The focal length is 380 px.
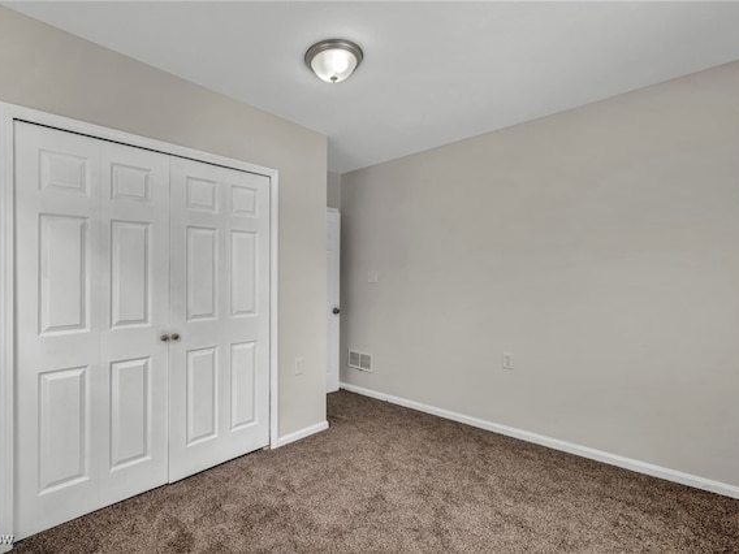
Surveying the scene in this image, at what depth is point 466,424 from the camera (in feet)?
11.0

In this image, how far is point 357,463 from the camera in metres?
2.58

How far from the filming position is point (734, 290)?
2.26m

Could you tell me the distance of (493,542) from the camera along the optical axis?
6.00 feet

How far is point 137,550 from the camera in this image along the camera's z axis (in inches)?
66.7

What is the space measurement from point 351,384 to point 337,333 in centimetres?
60

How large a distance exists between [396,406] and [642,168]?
2.80m

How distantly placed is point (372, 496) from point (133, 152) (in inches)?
93.9

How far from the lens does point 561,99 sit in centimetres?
267

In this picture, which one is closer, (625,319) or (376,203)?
(625,319)

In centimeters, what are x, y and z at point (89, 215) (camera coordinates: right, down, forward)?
(-146, -32, 193)

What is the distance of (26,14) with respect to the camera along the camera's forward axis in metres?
1.73

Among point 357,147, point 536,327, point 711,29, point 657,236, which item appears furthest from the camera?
point 357,147

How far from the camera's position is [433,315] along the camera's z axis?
3629 mm

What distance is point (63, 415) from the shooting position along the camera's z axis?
185cm

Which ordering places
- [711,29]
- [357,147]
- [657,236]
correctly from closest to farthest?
[711,29] → [657,236] → [357,147]

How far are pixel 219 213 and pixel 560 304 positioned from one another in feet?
8.30

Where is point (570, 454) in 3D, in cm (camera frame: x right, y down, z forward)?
(144, 128, 278)

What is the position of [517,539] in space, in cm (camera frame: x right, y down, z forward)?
(71, 126, 186)

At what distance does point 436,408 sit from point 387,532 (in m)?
1.78

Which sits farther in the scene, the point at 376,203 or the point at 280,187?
the point at 376,203

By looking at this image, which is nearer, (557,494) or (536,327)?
(557,494)

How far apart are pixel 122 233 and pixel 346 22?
161 centimetres
